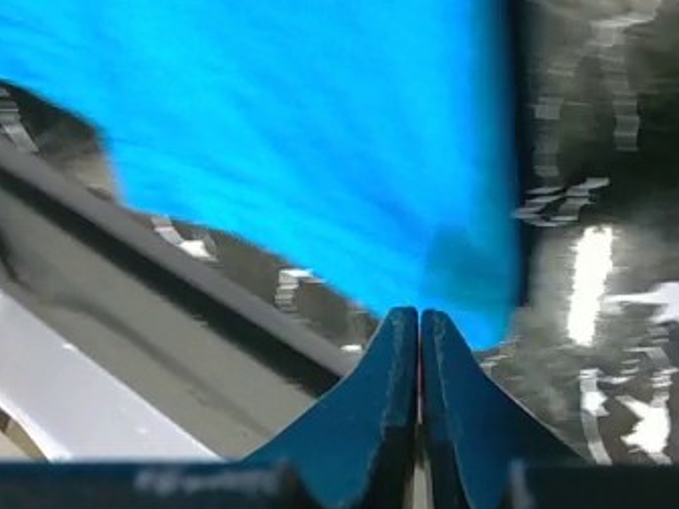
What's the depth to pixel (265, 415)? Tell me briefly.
Around 0.31 metres.

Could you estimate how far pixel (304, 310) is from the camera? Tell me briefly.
Around 0.23 metres.

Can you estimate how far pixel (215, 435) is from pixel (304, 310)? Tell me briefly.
Best guess: 0.16 metres.

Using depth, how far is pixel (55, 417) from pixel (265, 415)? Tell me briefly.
Roughly 0.42 metres.

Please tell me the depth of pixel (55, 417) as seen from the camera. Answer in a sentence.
It's 0.67 metres away.

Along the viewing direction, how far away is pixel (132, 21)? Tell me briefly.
Approximately 0.18 metres.

